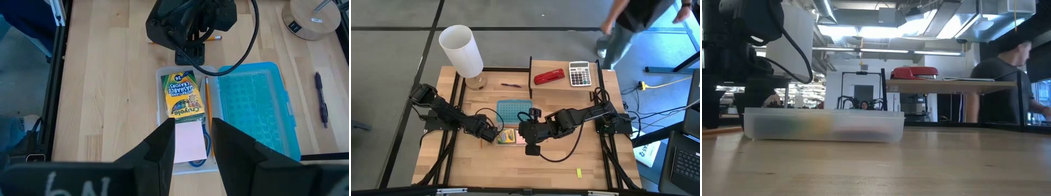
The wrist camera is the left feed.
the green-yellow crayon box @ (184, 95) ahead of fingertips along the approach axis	24.5 cm
